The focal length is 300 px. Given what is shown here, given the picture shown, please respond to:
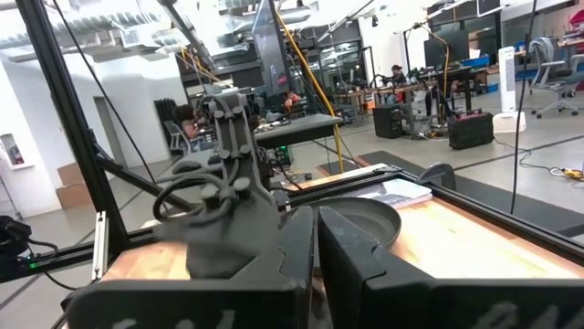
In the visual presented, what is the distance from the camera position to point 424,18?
485.2 cm

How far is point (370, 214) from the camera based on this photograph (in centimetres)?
59.9

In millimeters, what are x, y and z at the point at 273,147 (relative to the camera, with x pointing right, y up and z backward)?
(-77, 76, -1249)

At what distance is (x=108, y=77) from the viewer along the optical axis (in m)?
4.924

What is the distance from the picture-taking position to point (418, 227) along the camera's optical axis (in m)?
0.549

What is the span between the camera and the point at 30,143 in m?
4.158

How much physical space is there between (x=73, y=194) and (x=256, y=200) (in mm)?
5284

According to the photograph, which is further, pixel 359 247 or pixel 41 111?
pixel 41 111

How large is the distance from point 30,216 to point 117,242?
16.650 feet

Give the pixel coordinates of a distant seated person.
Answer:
(399, 75)

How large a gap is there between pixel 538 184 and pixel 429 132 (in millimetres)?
1965

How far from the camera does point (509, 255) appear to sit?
1.380ft

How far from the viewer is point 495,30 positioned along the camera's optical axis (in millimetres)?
4764

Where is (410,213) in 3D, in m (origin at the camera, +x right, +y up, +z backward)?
(0.245, -0.098, -0.608)

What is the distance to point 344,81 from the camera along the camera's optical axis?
5.233 m

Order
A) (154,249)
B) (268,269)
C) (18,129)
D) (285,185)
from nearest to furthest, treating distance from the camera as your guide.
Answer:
(268,269)
(154,249)
(285,185)
(18,129)

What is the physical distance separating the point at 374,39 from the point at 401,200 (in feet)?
16.898
